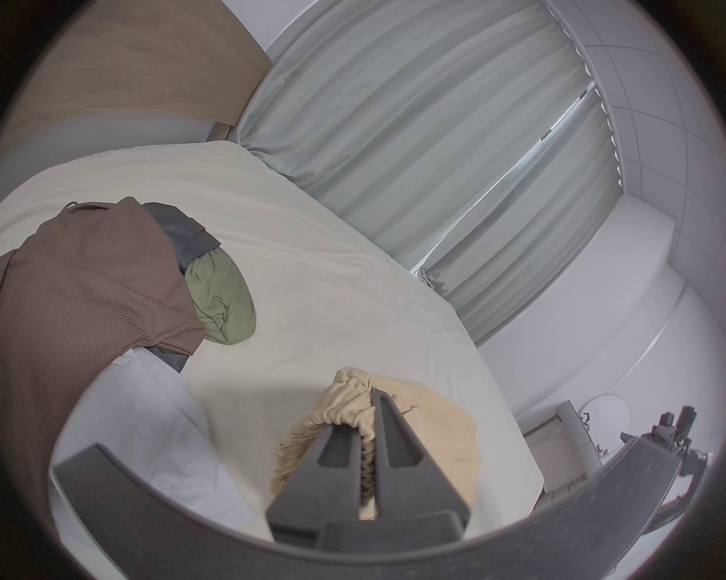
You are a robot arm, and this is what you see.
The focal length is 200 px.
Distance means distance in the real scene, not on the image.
A straight line from the point at <425, 177> to the point at <501, 298> would be 133.3 cm long.
A straight line from the point at <323, 238> to the point at <505, 392> would be 228.2 cm long.
Between the point at <505, 392> and the point at <508, 188>, the object deeper in the scene is the point at <505, 392>.
The point at <323, 238> has a depth from the camera of 68.6 cm.
For the point at <501, 298> versus the point at <425, 177>, the deeper object is the point at <501, 298>.
The distance separating the point at <508, 188> and the point at <211, 269> is roughly 159.6 cm.
